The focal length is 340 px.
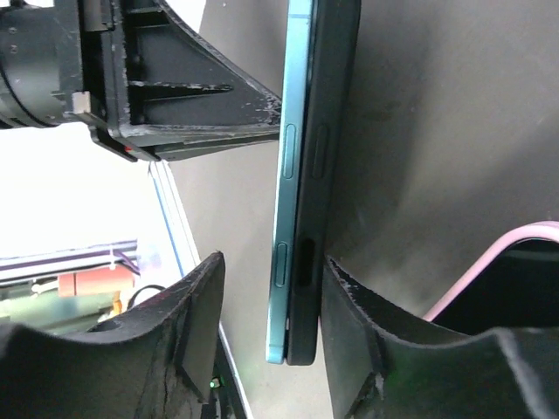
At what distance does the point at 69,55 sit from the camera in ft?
0.48

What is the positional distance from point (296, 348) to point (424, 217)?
0.07 m

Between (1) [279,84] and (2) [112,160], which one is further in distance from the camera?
(2) [112,160]

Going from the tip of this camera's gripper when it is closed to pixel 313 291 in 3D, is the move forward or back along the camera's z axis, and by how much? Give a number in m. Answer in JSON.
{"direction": "back", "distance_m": 0.018}

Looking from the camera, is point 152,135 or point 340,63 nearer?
point 340,63

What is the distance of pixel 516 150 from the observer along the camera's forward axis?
10.0 centimetres

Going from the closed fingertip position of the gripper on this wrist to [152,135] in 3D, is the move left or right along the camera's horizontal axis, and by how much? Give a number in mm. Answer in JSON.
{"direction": "left", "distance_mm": 55}

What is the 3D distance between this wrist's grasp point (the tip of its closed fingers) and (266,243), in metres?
0.09

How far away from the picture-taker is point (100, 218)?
558 millimetres

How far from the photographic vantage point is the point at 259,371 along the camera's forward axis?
0.883 feet

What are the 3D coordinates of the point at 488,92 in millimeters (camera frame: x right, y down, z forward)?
(65, -37, 104)

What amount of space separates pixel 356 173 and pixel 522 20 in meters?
0.08

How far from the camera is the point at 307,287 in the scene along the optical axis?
0.13 m

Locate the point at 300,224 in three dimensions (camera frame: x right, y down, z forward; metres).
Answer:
(0.007, 0.004, 0.123)

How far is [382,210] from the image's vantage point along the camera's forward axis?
146mm

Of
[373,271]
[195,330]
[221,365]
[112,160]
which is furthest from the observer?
[112,160]

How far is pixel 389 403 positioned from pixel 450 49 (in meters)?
0.11

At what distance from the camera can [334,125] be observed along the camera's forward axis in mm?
113

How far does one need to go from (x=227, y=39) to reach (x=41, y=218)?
0.42 metres

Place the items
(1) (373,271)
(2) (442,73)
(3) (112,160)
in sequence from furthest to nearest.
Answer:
(3) (112,160)
(1) (373,271)
(2) (442,73)

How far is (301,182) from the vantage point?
0.392ft

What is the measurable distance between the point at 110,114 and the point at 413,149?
131mm

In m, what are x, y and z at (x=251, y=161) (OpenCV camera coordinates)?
(-0.020, -0.036, 0.241)

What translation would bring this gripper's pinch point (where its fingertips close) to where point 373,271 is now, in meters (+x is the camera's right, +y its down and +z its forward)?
(0.046, 0.007, 0.005)

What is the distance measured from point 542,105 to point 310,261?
0.09m

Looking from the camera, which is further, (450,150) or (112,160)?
(112,160)

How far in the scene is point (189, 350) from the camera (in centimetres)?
8.4
